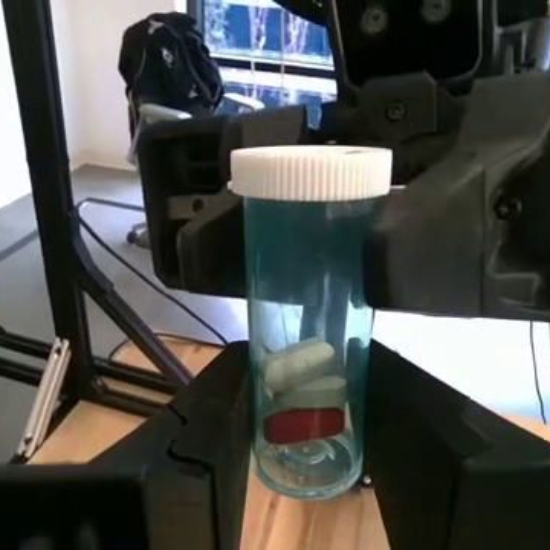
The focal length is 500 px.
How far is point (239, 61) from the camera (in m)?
3.032
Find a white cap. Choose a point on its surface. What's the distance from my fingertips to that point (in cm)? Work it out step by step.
Where the fingertips would meet: pixel (307, 359), depth ≈ 10.9 cm
White cap: pixel (289, 173), depth ≈ 7.8 cm
Forward = object depth − fingertip depth = 7.8 − 10.9 = -3.1 cm
Right of the fingertips ≈ -0.6 cm
Down from the fingertips ≈ -3.4 cm
Straight-line distance = √(forward² + right² + down²) = √((-3.1)² + (-0.6)² + (-3.4)²) = 4.6 cm
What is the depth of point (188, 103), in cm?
267.1
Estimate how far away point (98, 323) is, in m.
0.813
